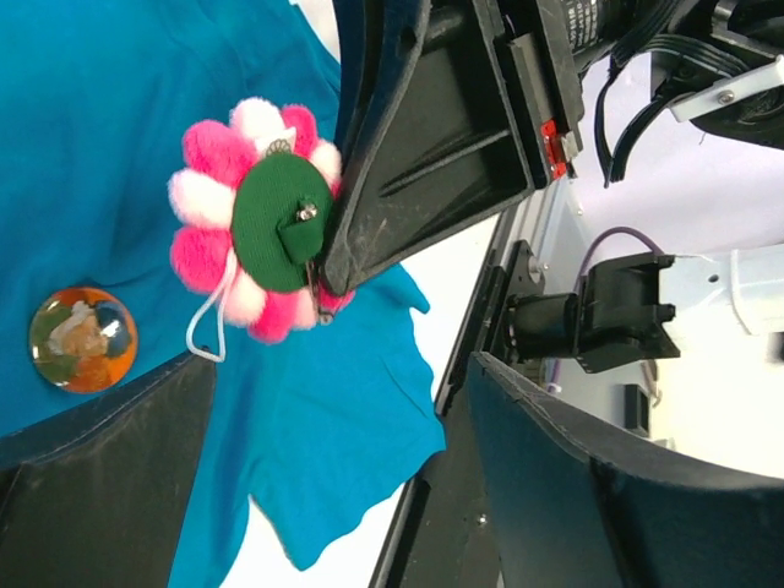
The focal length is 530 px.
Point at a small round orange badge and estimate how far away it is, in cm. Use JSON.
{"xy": [83, 327], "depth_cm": 21.4}
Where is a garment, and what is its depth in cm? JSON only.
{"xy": [22, 104], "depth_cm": 20.8}
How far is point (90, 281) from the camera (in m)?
0.220
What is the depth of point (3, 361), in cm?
19.2
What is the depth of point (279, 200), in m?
0.153
